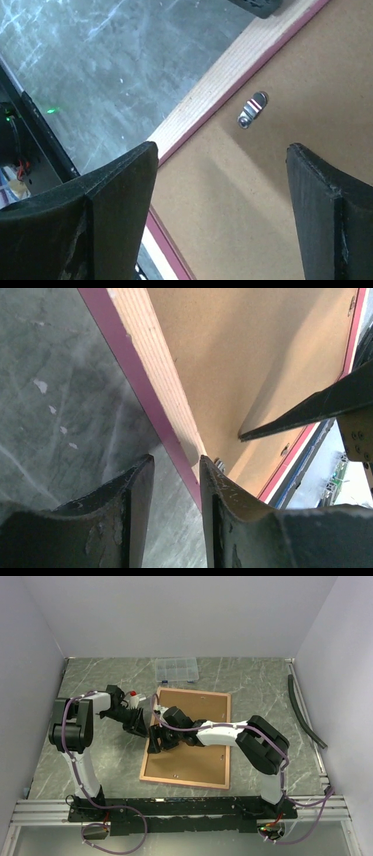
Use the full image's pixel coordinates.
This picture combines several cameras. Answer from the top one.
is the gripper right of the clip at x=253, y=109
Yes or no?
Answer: No.
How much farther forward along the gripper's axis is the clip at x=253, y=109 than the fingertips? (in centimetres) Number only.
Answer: 2.2
